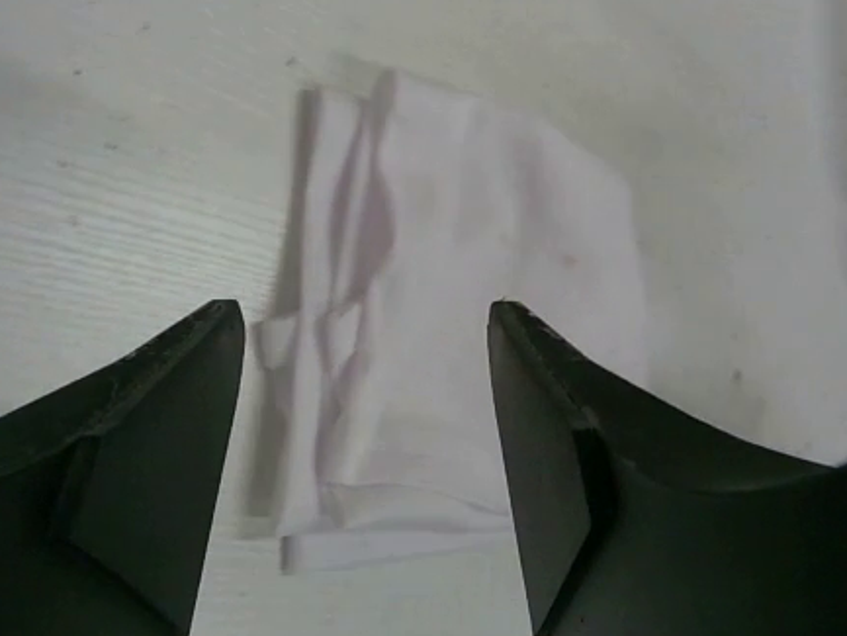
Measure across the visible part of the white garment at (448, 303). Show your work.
Physical size ≈ 18.2 cm
Opposite edges: (429, 85), (471, 545)
Size in pixels = sqrt((471 - 429)^2 + (545 - 85)^2) = 462 px
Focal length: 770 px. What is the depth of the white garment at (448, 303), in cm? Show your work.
Distance = focal length * physical size / size in pixels = 770 * 18.2 / 462 = 30.3 cm
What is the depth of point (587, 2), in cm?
41.1
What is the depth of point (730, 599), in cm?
5.3
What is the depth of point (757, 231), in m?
0.496
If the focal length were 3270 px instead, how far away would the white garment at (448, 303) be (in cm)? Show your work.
Distance = focal length * physical size / size in pixels = 3270 * 18.2 / 462 = 128.8 cm
